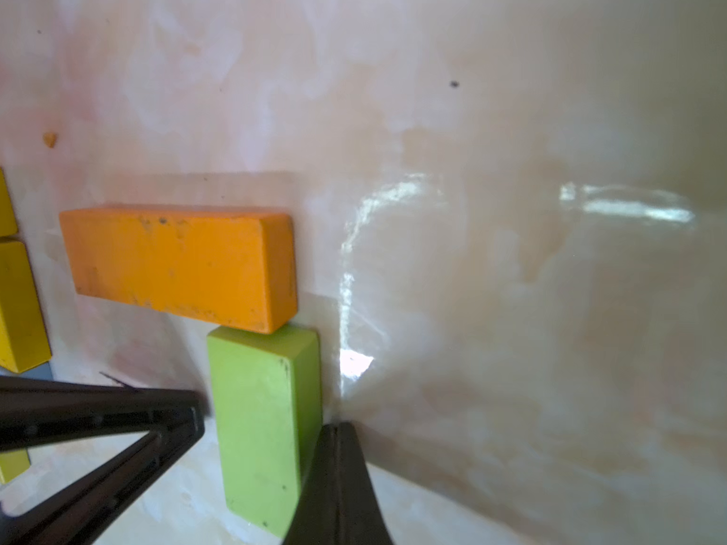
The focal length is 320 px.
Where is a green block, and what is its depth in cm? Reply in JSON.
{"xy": [266, 376], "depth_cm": 8.5}
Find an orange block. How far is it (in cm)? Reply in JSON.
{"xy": [194, 263], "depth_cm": 8.7}
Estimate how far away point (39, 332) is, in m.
0.161
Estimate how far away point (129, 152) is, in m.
0.109
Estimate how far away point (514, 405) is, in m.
0.076
